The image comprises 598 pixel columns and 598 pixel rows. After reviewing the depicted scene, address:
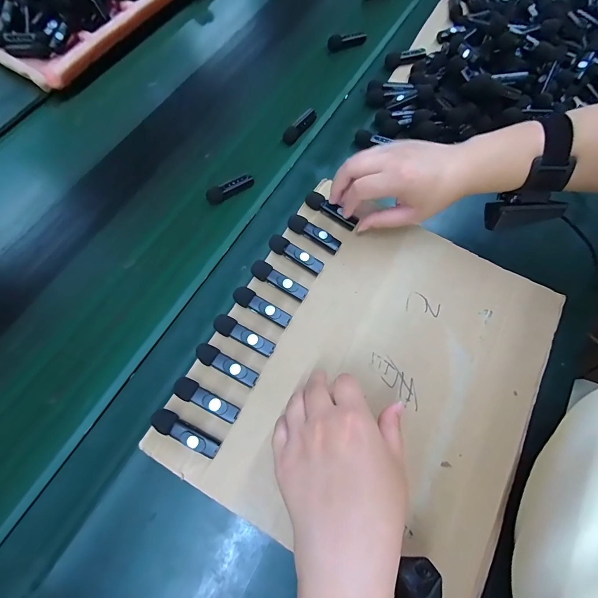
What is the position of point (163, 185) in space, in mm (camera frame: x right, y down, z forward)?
(-182, -153, 443)

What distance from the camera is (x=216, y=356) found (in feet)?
1.04

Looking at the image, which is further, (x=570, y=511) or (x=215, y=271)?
(x=215, y=271)

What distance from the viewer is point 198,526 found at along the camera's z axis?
297 millimetres

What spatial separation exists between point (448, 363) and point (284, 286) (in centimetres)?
18.3

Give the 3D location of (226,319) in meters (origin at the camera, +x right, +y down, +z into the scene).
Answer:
(-0.072, 0.021, 0.329)

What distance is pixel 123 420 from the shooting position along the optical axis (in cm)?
34.3

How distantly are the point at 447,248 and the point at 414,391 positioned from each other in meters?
0.17

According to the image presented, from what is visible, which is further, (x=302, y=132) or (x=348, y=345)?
(x=302, y=132)

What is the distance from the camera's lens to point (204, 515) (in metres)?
0.30

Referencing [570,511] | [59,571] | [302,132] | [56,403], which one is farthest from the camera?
[302,132]

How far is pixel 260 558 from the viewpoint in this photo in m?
0.29

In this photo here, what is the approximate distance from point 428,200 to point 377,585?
302 mm

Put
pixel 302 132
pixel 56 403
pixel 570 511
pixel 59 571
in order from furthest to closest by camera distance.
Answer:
pixel 302 132, pixel 56 403, pixel 59 571, pixel 570 511

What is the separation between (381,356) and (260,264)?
6.18 inches

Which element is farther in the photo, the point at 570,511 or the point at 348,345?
the point at 348,345

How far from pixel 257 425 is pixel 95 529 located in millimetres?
166

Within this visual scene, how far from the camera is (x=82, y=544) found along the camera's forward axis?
0.940 feet

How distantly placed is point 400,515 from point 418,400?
5.53 inches

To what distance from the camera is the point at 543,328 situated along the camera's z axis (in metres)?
0.35

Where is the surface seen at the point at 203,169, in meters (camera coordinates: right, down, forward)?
(-0.129, -0.176, 0.446)

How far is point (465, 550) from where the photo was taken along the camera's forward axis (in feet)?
0.91

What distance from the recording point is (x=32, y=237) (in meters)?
0.58
